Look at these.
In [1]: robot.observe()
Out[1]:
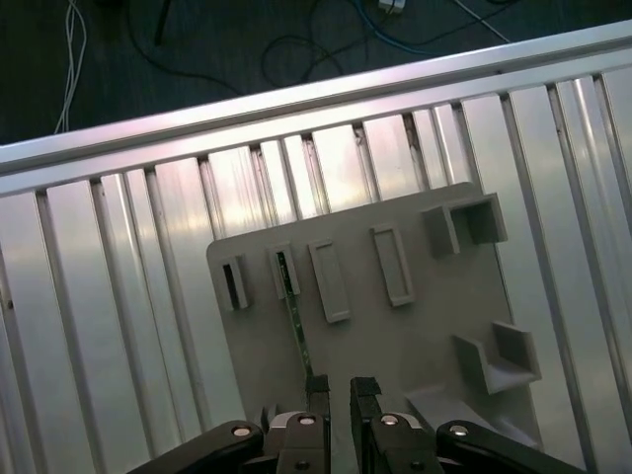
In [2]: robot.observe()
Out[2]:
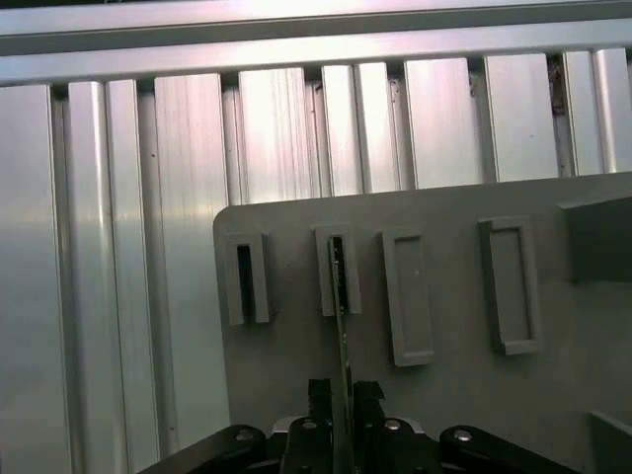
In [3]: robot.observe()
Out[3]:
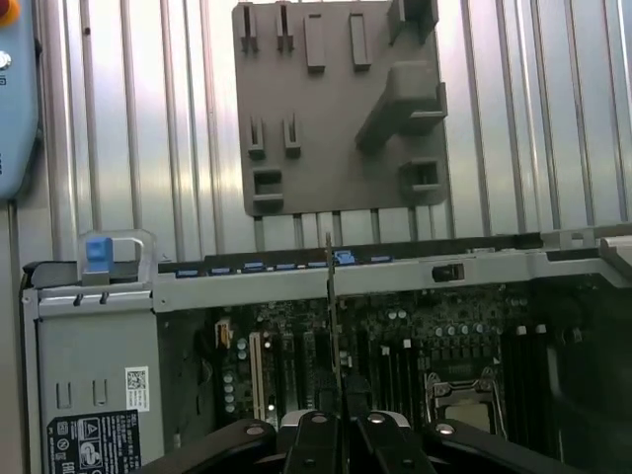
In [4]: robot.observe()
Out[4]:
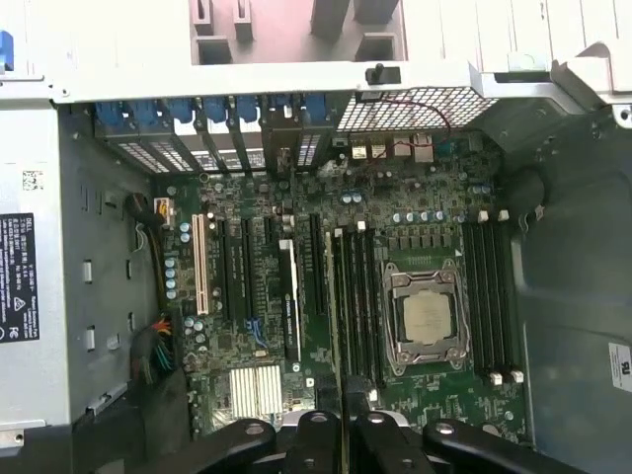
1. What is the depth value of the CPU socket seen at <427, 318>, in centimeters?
35.4 centimeters
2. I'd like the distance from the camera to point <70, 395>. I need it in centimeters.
19.8 centimeters
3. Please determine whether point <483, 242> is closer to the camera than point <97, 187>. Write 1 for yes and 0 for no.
0
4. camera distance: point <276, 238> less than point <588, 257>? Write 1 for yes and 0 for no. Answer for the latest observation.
0
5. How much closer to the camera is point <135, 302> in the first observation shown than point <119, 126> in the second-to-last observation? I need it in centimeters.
10.4 centimeters
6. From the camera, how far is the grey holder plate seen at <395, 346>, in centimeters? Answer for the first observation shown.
28.5 centimeters
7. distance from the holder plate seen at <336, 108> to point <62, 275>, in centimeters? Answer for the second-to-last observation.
28.5 centimeters
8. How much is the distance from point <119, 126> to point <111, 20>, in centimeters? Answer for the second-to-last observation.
11.2 centimeters
